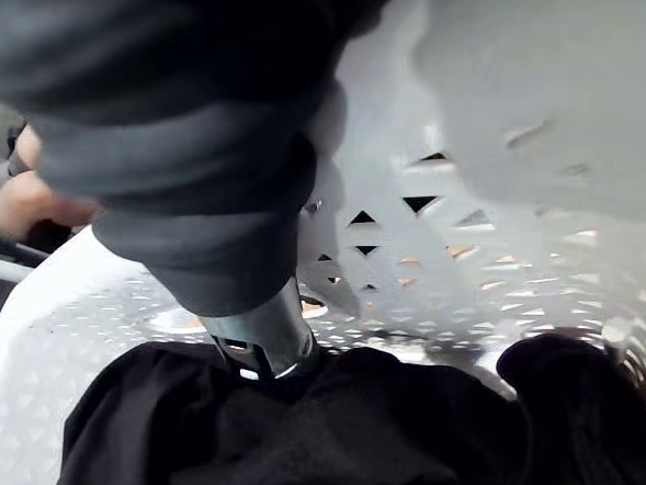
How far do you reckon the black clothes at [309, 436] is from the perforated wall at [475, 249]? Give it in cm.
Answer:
8 cm.
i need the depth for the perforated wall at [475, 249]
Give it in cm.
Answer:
9 cm.
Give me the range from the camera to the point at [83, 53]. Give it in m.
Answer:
0.04 m.
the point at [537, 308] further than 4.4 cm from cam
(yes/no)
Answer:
Yes.
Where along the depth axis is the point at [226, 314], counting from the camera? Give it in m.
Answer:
0.07 m.
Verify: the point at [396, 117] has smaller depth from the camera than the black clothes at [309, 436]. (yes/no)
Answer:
Yes.
